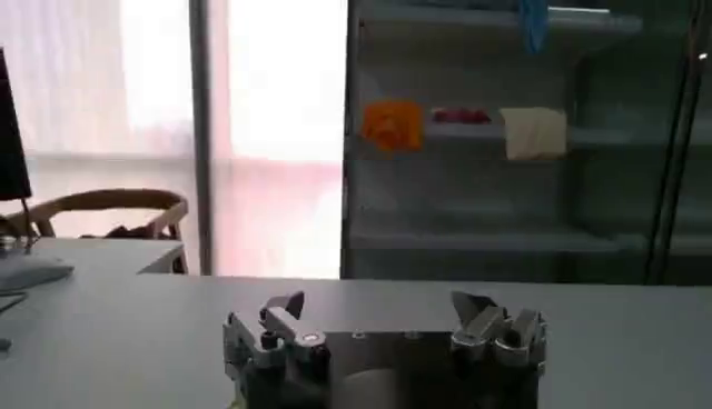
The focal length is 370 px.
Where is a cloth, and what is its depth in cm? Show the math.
Pixel: (535, 126)
Endpoints: (505, 133), (565, 133)
Size in pixels = 565 - 505 = 60 px
Actual size ≈ 19.4 cm
Distance = focal length · actual size / size in pixels = 370 · 19.4 / 60 = 119.6 cm
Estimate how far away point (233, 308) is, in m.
0.530
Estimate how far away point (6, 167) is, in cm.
78.5
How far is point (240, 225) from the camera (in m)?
1.812
